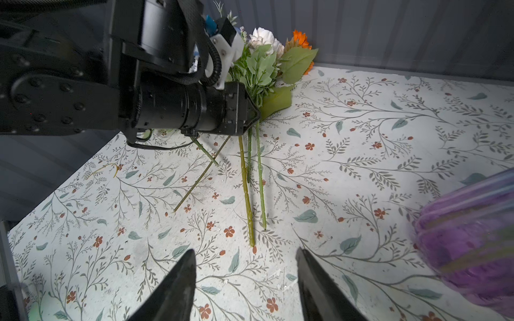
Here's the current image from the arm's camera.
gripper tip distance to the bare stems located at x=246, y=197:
199 mm
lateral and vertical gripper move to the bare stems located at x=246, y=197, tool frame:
right 2 mm and down 100 mm
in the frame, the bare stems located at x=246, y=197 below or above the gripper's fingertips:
above
